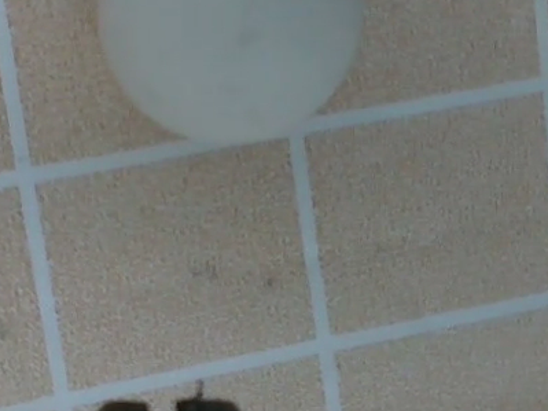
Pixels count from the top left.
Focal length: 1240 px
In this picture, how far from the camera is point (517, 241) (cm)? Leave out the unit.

22.9

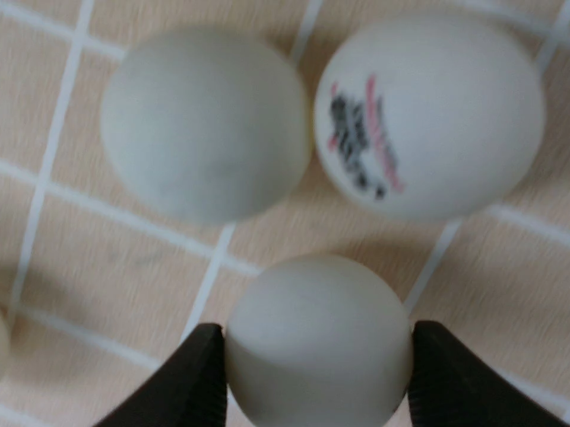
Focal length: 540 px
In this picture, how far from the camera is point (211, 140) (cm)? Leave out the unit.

8.9

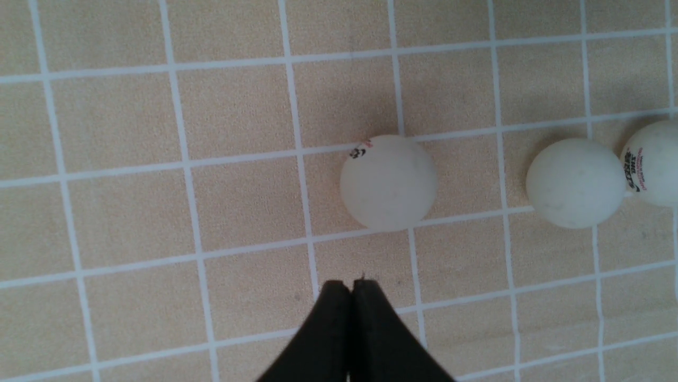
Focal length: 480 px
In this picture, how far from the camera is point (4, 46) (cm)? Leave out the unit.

18.1

